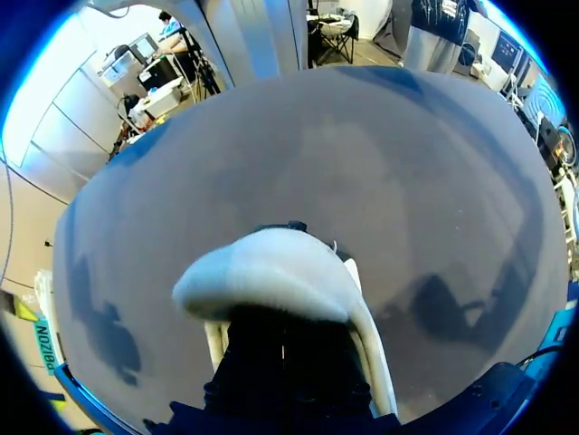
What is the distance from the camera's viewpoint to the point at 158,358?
0.139 meters

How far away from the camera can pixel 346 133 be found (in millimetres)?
186

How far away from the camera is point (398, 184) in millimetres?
161

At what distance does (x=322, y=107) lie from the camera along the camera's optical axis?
20.4cm

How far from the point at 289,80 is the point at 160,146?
22.1 centimetres

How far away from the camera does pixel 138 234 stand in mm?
188

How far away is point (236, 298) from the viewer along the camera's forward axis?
0.072 meters

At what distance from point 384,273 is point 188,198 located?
0.207 metres

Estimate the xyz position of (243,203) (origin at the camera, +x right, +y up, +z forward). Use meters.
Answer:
(-0.042, 0.017, 0.177)

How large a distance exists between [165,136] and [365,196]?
0.297 meters

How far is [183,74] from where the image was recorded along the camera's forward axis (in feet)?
4.632

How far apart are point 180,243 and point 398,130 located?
275mm

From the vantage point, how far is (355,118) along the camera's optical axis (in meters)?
0.192

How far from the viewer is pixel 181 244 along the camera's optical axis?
0.175m

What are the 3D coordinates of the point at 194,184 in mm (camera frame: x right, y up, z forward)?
(-106, 42, 194)

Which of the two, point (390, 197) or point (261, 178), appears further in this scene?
point (261, 178)

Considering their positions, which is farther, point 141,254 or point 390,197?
point 141,254

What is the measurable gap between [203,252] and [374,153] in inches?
7.75

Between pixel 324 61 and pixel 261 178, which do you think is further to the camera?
pixel 324 61

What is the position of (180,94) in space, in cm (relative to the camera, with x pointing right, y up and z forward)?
(-121.4, 143.3, 154.8)

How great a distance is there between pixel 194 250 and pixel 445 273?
243 millimetres
